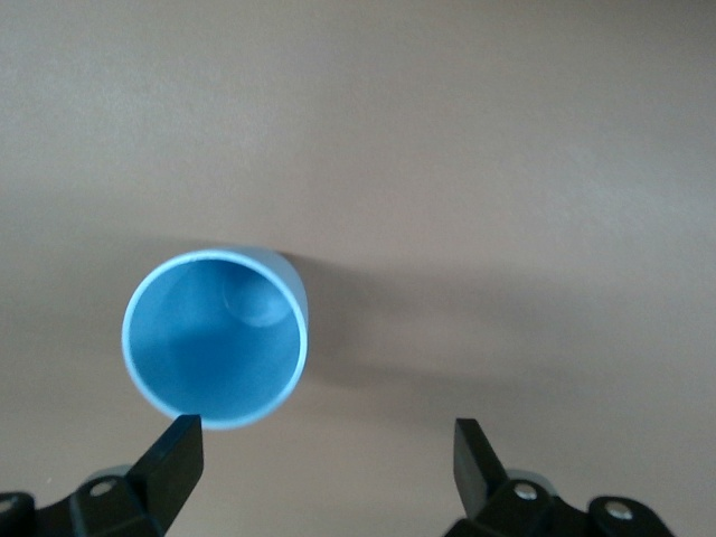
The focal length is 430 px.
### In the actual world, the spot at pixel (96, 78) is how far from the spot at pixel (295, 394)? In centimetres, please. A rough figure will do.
23 centimetres

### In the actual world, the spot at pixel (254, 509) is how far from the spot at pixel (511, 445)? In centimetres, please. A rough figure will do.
19 centimetres

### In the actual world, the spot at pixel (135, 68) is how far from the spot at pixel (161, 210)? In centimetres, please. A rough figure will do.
9 centimetres

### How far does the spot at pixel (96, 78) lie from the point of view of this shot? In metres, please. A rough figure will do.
0.26 metres

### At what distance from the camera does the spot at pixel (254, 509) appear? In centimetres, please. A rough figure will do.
31 centimetres

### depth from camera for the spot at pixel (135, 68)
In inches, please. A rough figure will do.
10 inches

